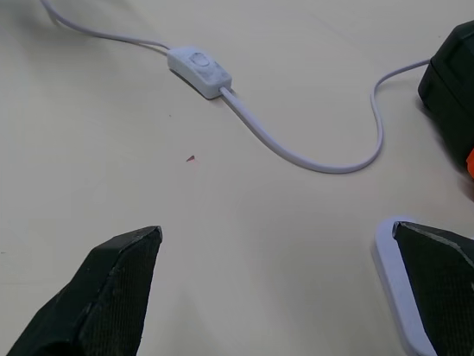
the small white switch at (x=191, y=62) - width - 3 centimeters.
